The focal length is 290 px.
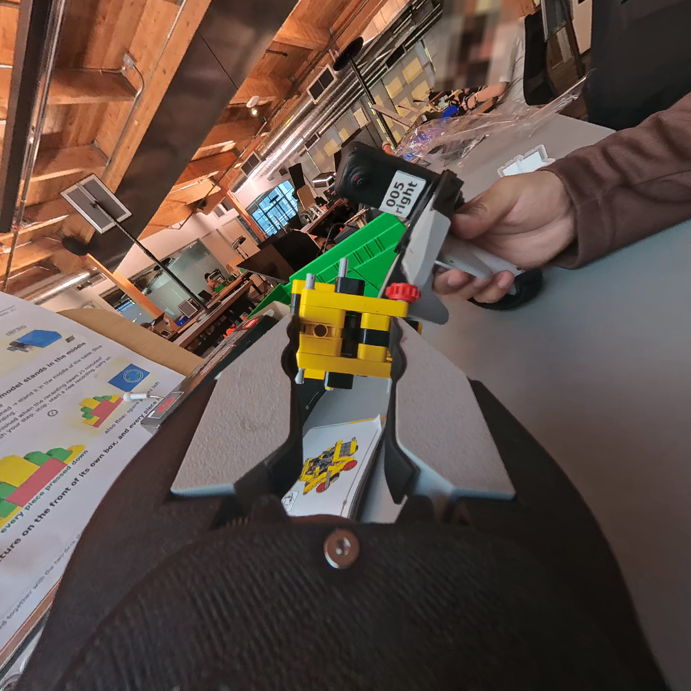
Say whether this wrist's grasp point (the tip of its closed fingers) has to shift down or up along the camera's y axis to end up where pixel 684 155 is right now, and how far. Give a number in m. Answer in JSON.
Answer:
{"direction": "up", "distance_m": 0.113}

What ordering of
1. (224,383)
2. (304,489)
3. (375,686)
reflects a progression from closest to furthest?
(375,686) < (224,383) < (304,489)

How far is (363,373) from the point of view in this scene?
15.0 cm

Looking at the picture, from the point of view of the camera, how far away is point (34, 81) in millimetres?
2464

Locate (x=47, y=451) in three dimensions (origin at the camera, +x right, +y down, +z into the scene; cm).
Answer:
(-25.6, 9.1, 25.0)

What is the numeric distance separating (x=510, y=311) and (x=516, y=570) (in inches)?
10.14

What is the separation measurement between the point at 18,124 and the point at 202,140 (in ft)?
5.75

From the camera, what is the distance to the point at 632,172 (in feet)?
0.68

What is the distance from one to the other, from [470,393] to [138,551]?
8.6cm

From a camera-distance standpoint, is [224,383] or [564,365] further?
[564,365]

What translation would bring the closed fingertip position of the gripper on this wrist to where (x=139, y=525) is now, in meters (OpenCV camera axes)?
(-0.040, 0.050, -0.096)

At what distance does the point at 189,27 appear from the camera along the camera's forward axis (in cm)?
304.4

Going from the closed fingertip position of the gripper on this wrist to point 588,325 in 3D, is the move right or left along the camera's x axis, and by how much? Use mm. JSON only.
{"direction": "right", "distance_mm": 169}

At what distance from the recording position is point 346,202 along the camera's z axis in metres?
3.97

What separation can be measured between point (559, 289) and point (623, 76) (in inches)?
40.19

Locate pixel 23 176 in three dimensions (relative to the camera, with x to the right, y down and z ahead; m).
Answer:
(-3.581, -1.876, 3.225)

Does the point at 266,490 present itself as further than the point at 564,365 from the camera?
No

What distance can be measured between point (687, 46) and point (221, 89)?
4.29m

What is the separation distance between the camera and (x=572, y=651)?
40 millimetres

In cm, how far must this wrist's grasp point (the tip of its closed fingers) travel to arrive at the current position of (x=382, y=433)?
12.8

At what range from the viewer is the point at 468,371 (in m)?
0.24

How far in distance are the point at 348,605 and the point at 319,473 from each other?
0.21 meters

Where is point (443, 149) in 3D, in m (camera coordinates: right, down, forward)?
(0.273, -0.548, 0.810)

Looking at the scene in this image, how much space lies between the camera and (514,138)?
61.0 centimetres

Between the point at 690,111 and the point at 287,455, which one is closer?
the point at 287,455

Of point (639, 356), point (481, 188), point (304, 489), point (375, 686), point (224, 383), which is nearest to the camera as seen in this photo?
point (375, 686)

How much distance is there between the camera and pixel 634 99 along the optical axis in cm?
75.8
